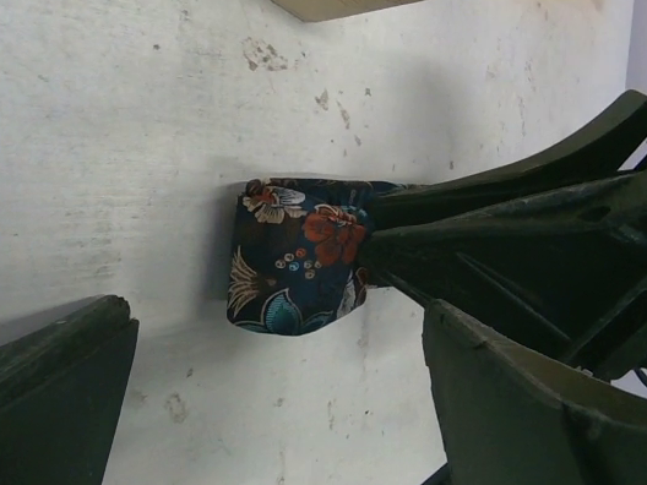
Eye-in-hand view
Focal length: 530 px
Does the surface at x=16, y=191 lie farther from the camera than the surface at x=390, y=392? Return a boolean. false
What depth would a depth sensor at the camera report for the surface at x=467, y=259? approximately 18.8 cm
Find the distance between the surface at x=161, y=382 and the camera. approximately 16.5 cm
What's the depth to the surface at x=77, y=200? approximately 13.7 cm
